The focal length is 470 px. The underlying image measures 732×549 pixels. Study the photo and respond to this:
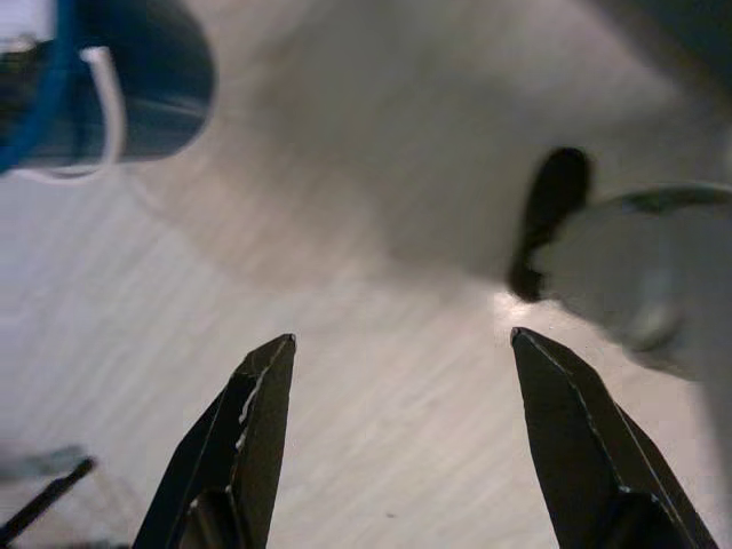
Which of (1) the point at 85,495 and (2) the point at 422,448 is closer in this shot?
(2) the point at 422,448

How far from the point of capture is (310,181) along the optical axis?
0.625 metres

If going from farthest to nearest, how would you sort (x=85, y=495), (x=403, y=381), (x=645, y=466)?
(x=85, y=495)
(x=403, y=381)
(x=645, y=466)

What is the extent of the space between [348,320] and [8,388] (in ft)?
2.316

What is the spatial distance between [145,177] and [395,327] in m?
0.426

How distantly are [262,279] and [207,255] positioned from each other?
9.3 centimetres

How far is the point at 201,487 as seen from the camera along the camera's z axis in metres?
0.067

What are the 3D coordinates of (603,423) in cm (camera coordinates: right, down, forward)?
(3.8, 2.5, 7.6)

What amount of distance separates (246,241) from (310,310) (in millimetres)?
135

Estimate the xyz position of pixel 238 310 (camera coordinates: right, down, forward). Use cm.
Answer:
(-19.8, 5.5, 69.9)

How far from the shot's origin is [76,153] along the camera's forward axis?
42.7 centimetres

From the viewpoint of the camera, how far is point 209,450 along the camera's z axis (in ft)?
0.238

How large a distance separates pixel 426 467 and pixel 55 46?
2.132ft

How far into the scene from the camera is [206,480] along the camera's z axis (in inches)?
2.67

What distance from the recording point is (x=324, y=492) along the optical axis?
0.728m

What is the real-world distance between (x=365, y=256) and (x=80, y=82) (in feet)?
1.207

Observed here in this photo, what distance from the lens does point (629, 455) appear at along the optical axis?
71 millimetres

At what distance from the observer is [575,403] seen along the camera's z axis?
82mm

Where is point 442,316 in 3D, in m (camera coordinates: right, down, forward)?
(0.095, 0.056, 0.621)

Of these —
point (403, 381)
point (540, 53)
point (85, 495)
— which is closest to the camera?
point (540, 53)

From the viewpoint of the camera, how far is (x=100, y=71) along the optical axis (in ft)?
1.224

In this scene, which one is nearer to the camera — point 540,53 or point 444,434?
point 540,53

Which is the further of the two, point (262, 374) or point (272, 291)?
point (272, 291)
